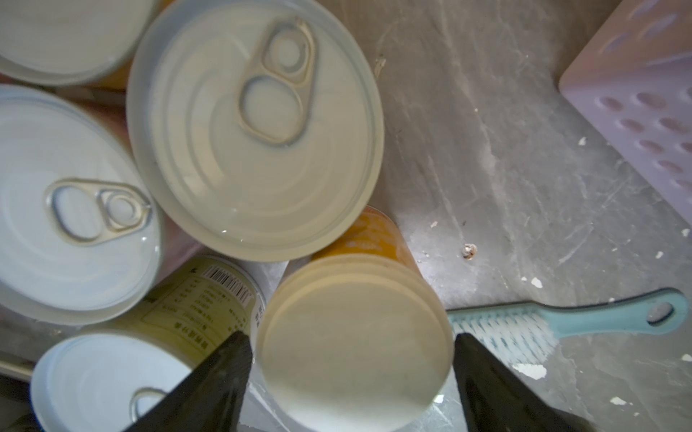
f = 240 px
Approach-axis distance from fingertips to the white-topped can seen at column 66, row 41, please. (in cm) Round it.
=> 2 centimeters ahead.
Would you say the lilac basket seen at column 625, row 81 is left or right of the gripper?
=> My answer: right.
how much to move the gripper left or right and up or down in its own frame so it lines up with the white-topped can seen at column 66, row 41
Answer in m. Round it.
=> Move the gripper 0.08 meters left and 0.10 meters up.
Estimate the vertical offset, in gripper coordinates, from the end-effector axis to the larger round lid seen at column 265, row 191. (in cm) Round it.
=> You'd move 6 centimeters up.
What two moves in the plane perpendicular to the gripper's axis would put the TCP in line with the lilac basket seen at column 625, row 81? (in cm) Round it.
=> The alignment correction needed for the lilac basket seen at column 625, row 81 in the end effector's frame is 11 centimeters right and 9 centimeters up.
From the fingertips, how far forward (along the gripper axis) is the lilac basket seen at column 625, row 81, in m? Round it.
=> The lilac basket seen at column 625, row 81: 0.04 meters.
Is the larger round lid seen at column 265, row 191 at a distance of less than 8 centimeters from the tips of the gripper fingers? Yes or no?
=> Yes
